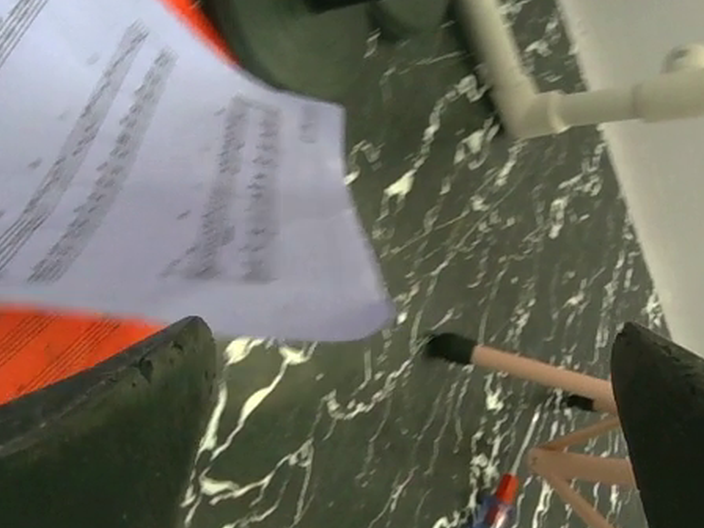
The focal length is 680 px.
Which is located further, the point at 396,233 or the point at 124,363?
the point at 396,233

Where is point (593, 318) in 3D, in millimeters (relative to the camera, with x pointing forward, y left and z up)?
(692, -253, -57)

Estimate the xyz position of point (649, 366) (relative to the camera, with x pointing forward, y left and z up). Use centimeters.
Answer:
(11.9, -5.4, -1.9)

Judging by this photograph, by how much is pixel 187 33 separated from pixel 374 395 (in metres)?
0.225

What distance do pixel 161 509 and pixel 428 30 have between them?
0.413 meters

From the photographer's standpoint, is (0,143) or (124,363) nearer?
(124,363)

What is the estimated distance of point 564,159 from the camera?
2.149ft

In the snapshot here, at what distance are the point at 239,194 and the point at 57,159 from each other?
3.29 inches

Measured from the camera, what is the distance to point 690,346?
0.967 meters

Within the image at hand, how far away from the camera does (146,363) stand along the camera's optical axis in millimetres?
117

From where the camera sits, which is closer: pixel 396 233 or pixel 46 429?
pixel 46 429

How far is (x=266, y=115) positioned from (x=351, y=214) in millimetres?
82

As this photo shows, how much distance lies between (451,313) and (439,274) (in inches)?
1.24

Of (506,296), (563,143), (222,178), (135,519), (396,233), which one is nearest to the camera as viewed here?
(135,519)

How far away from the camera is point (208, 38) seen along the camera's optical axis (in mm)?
319

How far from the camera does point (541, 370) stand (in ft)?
1.411

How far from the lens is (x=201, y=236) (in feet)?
1.017

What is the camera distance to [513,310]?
554 mm

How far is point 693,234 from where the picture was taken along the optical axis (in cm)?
82.6

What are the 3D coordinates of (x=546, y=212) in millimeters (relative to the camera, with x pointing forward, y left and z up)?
(612, -180, 47)

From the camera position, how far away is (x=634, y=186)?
807 mm

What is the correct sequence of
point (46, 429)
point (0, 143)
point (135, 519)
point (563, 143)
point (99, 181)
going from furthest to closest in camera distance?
point (563, 143), point (99, 181), point (0, 143), point (135, 519), point (46, 429)
